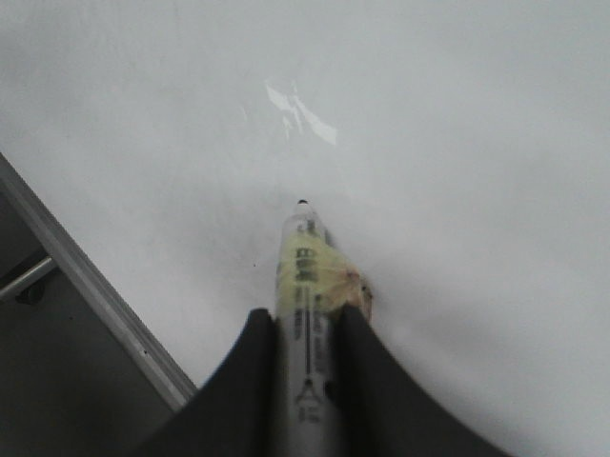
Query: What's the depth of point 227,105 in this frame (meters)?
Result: Roughly 0.211 meters from the viewpoint.
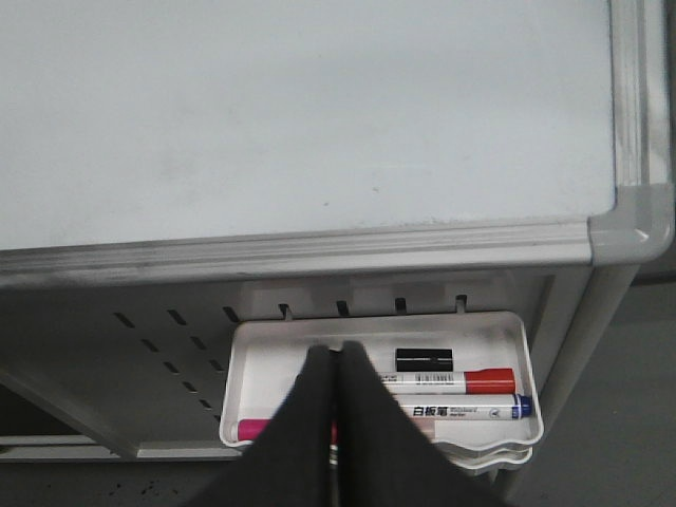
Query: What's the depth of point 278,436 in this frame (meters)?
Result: Roughly 0.077 meters from the viewpoint.
